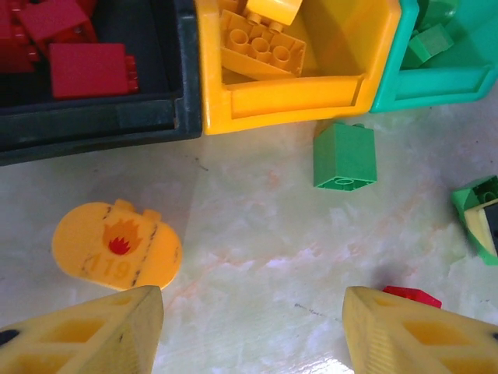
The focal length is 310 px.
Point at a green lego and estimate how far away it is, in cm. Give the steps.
Pixel: (345, 163)
Edge pixels: (313, 156), (375, 156)
Size in the image = 375 - 313 = 62 px
Real size ~ 4.2 cm
Distance = focal length * real size / size in the image = 310 * 4.2 / 62 = 21.0 cm
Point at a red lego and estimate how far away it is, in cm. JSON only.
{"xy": [87, 70], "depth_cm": 16.7}
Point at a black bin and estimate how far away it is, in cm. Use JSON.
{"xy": [40, 126], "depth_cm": 14.8}
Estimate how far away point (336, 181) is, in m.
0.21
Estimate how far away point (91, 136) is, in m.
0.16
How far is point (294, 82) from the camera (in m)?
0.19
